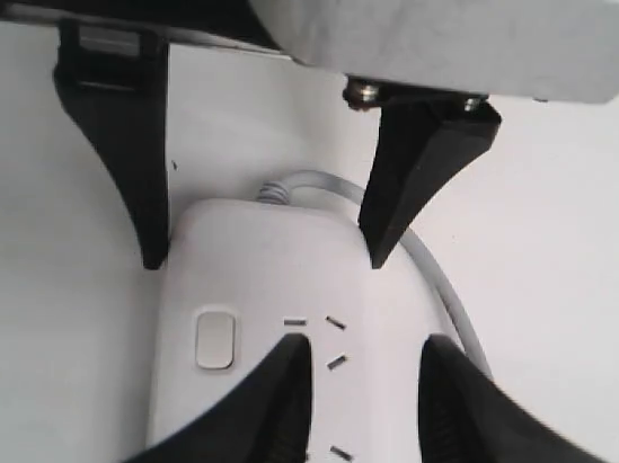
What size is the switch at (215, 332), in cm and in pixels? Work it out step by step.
Physical size: about 1.7 cm
Edge pixels: (215, 312), (215, 368)
Size in pixels = 368 - 312 = 56 px
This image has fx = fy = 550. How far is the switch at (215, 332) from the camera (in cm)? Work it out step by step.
Depth = focal length * physical size / size in pixels = 550 * 1.7 / 56 = 16.7 cm
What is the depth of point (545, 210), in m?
0.286
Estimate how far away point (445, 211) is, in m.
0.263
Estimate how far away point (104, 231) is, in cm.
20.0
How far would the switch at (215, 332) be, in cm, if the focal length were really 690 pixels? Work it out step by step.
Depth = focal length * physical size / size in pixels = 690 * 1.7 / 56 = 20.9 cm
